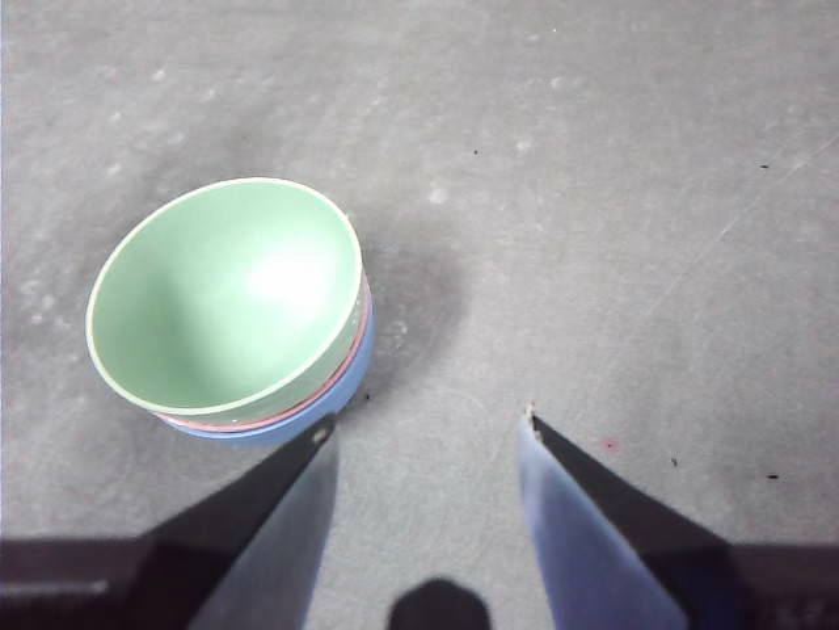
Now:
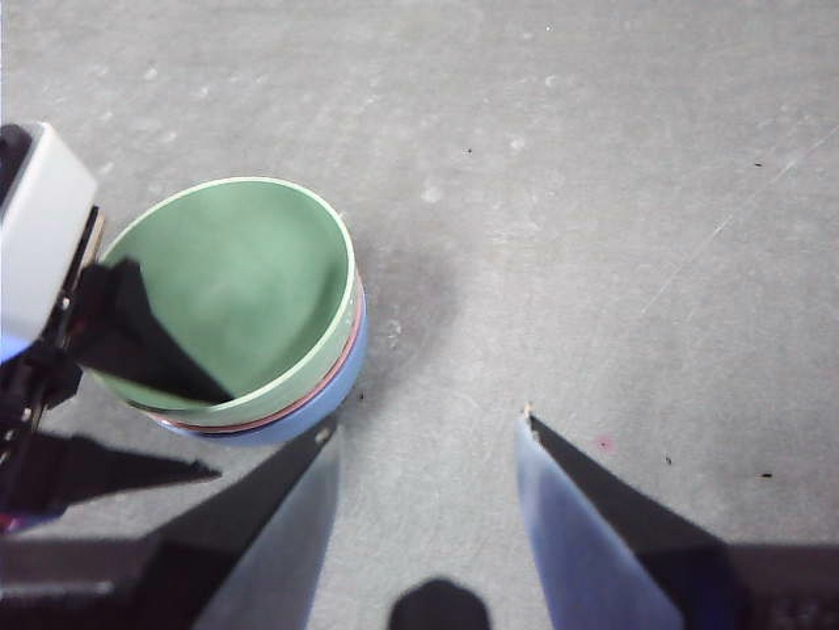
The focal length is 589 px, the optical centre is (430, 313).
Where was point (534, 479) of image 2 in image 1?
on the gripper
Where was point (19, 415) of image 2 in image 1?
moved
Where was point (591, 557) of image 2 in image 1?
on the gripper
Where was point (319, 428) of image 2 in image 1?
on the gripper
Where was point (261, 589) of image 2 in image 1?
on the gripper
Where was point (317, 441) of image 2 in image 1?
on the gripper
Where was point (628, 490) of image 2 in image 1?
on the gripper
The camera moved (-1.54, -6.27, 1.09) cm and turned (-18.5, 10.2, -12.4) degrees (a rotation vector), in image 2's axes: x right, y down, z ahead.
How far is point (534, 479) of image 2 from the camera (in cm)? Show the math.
Match in image 1: it moves with the camera, so can't triangulate
Estimated depth ≈ 11.2 cm
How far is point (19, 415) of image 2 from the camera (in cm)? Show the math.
Match in image 1: it moved, so can't triangulate
Estimated depth ≈ 22.6 cm
